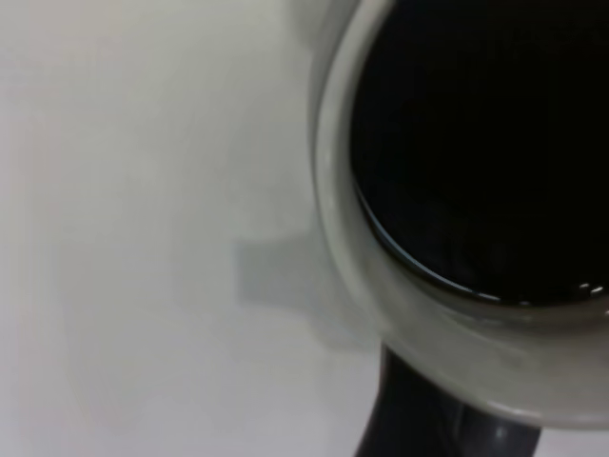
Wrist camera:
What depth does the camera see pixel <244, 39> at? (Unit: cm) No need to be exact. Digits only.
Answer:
16
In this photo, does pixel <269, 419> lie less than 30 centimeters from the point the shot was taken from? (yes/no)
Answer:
Yes
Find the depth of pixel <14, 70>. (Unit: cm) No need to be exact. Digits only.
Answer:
17
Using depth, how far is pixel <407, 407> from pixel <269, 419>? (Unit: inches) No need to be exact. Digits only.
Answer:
5
